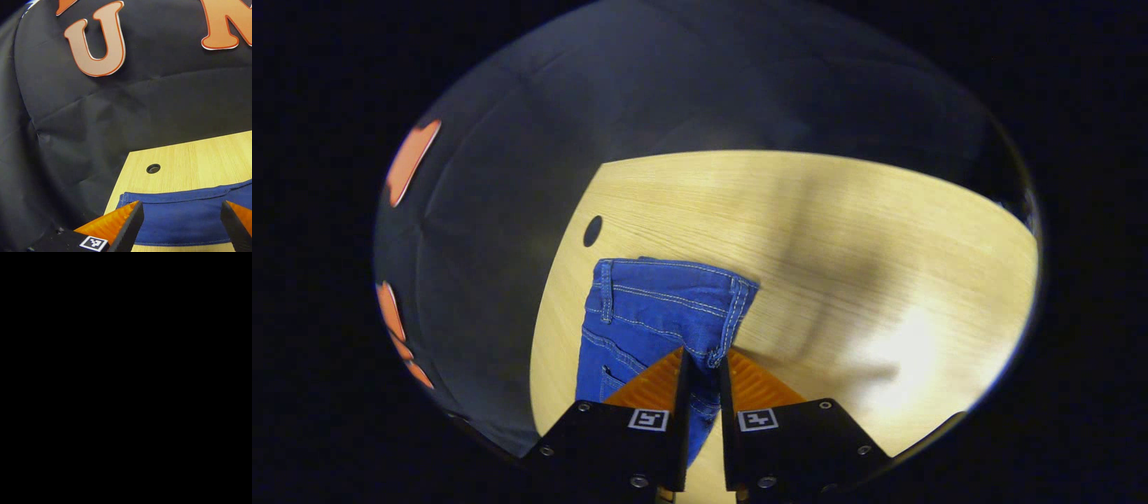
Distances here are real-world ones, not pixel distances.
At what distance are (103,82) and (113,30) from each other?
0.749 ft

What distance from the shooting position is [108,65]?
1.689 ft

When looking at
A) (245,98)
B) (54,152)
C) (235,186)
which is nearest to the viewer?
(235,186)

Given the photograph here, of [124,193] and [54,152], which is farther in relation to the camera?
[54,152]

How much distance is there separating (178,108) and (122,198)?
1.364 ft

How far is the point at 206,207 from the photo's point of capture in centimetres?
30.1

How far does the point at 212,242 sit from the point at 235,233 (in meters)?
0.268

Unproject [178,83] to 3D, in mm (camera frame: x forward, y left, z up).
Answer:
(487, -168, 167)

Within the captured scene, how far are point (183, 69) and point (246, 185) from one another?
1.491 ft

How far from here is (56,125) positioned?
669mm

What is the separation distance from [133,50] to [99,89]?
0.695ft

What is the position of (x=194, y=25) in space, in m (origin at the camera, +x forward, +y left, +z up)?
(0.346, -0.167, 0.361)

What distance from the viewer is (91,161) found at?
0.744 m

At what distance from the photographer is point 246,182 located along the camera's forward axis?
0.298 metres

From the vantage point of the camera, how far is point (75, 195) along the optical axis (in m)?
0.719

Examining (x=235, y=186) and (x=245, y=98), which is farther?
(x=245, y=98)

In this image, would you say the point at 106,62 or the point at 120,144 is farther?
the point at 120,144

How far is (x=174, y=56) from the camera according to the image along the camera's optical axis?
1.426ft

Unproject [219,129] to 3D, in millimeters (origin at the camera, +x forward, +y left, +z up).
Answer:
(534, -372, -9)

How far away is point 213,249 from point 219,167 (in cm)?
31.1

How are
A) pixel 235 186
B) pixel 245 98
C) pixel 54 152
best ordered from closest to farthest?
pixel 235 186
pixel 245 98
pixel 54 152

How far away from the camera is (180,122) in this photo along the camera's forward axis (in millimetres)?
572

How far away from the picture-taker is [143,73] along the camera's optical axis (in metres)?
0.504
